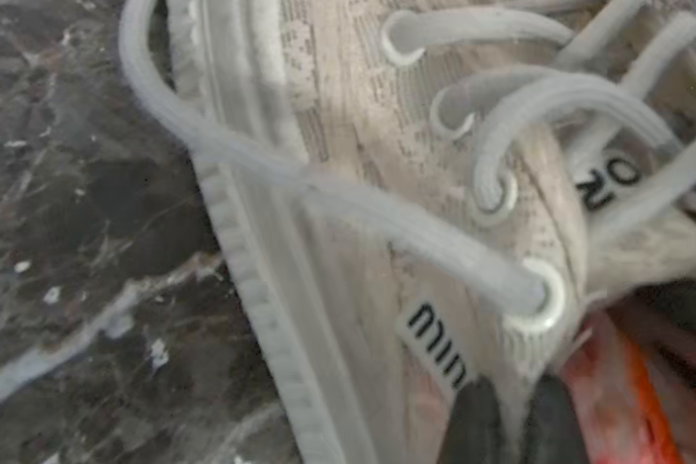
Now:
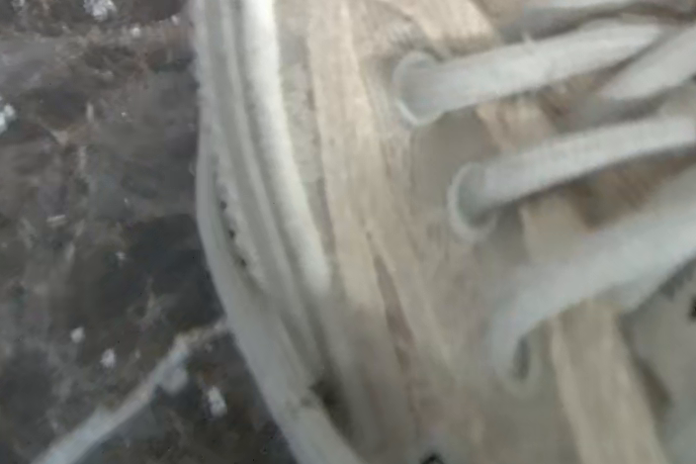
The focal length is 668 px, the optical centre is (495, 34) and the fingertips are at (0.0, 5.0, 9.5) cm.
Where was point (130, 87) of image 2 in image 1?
[113, 24]
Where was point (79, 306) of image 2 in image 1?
[29, 237]
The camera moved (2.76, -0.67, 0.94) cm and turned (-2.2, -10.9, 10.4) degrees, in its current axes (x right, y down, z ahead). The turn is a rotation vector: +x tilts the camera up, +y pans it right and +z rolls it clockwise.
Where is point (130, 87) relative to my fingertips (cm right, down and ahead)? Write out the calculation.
In image 1: (113, 24)
Lens distortion: small
Corrected for the turn = (113, 24) rotated by (2.2, 10.9, -10.4) degrees = (268, 53)
Shift in x = 268 - 130 = 138 px
Pixels from centre = 268 - 495 = -227 px
Depth = (focal length * move right - pixels from centre * move ahead) / shift = (668 * 2.76 - (-227) * 0.94) / 138 = (1843.68 - (-213.38)) / 138 = 2057.06 / 138 = 14.9 cm
Right of the camera = (x - centre x) * depth / focal length = (130 - 495) * 14.9 / 668 = -8.1 cm
Down from the camera = (y - centre y) * depth / focal length = (87 - 34) * 14.9 / 668 = 1.2 cm
Offset = (right, down, depth) - fingertips = (-8.1, 1.2, 14.9) - (0.0, 5.0, 9.5) = (-8.1, -3.8, 5.4) cm
Would the fingertips close on that exact spot? no
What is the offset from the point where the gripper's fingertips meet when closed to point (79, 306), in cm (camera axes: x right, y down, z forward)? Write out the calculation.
In image 1: (29, 237)
Lens distortion: small
Corrected for the turn = (29, 237) rotated by (2.2, 10.9, -10.4) degrees = (237, 252)
Shift in x = 237 - 79 = 158 px
Pixels from centre = 237 - 495 = -258 px
Depth = (focal length * move right - pixels from centre * move ahead) / shift = (668 * 2.76 - (-258) * 0.94) / 158 = (1843.68 - (-242.52)) / 158 = 2086.2 / 158 = 13.2 cm
Right of the camera ~ -8.2 cm
Down from the camera ~ 5.1 cm
Offset = (right, down, depth) - fingertips = (-8.2, 5.1, 13.2) - (0.0, 5.0, 9.5) = (-8.2, 0.1, 3.7) cm
Would the fingertips close on that exact spot? no
